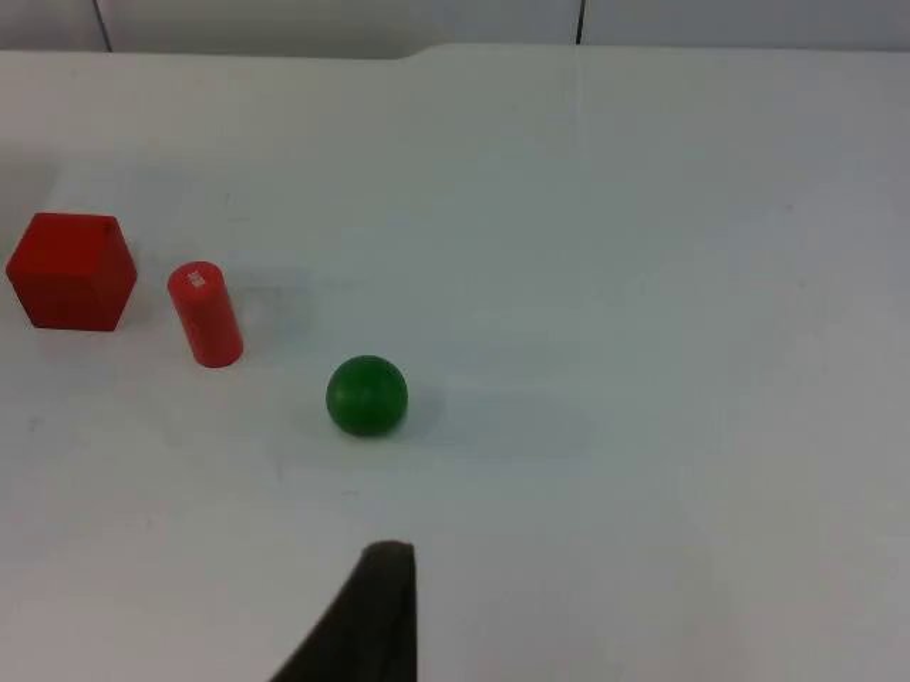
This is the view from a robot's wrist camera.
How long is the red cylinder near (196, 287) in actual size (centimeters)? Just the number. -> 6.4
